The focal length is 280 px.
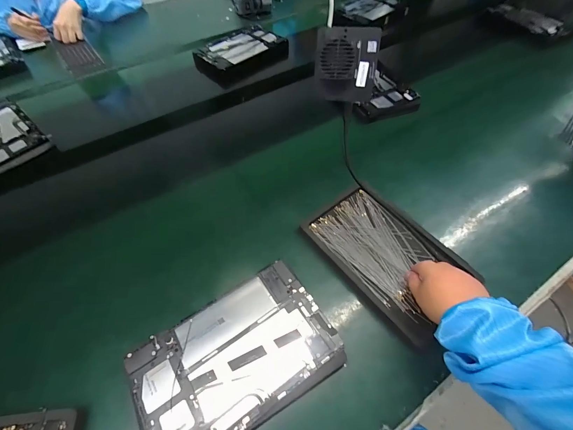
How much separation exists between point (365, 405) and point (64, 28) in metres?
1.214

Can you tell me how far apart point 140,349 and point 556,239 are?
0.660 metres

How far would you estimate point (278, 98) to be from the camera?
0.730m

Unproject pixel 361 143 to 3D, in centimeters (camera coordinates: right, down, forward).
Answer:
(17.2, -16.5, 64.3)

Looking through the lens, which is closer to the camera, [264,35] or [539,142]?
[539,142]

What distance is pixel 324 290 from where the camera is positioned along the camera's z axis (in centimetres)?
42.2

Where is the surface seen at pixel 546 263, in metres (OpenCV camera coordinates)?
(0.414, 0.078, 0.446)

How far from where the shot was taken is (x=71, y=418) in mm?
326

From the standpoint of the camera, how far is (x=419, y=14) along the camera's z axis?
4.154ft

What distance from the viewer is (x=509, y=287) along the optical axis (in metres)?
0.430

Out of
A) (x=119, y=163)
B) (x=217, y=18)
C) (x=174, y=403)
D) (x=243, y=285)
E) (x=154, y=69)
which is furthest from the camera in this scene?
(x=217, y=18)

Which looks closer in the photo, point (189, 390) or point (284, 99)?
point (189, 390)

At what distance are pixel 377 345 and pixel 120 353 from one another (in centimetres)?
34.9

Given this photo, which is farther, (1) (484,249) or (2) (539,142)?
(2) (539,142)

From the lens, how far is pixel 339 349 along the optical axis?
357 millimetres

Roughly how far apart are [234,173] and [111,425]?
415mm

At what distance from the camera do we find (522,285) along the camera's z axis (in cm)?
42.7

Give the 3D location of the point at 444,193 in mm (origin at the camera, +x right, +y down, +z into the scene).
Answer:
(311, -42, 552)

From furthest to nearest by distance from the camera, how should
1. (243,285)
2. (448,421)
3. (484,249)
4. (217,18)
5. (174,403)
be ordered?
(217,18)
(448,421)
(484,249)
(243,285)
(174,403)

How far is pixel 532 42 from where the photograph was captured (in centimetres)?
80.8

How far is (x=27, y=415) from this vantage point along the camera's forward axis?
329 mm

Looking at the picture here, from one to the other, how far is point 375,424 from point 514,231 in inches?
15.89

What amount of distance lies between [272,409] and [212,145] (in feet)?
1.895
